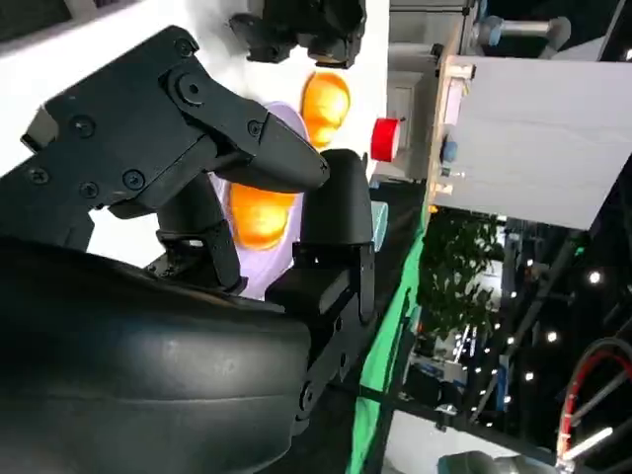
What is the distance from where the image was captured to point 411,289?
133.8cm

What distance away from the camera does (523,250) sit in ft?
15.59

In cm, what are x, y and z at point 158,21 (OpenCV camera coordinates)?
(-9.8, -13.7, 23.8)

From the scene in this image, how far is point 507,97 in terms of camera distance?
2184 millimetres

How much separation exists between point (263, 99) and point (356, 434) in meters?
0.82

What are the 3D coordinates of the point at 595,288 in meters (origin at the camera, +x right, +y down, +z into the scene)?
(3.120, 0.542, 4.276)

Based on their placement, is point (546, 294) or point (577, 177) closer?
point (577, 177)

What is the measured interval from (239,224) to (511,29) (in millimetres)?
2721

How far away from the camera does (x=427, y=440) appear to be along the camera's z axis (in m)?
1.73

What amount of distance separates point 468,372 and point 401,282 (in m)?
4.93

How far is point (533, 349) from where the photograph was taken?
4.88 m

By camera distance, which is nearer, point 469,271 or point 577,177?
point 577,177

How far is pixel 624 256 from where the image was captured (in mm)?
3824

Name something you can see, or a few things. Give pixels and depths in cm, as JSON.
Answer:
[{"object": "plated bread", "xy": [260, 211], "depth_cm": 35.2}, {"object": "table bread", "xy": [326, 98], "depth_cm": 46.0}]

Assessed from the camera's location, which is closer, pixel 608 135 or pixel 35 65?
pixel 35 65

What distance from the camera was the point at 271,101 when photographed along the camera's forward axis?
395mm

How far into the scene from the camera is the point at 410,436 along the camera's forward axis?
173.9cm

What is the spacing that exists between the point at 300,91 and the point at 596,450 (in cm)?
546.3
